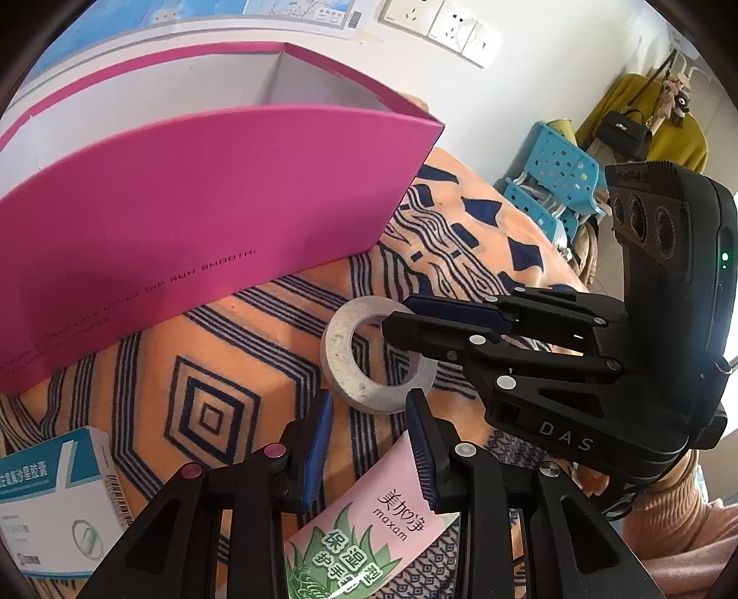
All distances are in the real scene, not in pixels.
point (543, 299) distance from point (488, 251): 13.4 centimetres
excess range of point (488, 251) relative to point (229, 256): 13.6 centimetres
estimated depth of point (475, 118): 45.1 centimetres
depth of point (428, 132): 11.9 centimetres
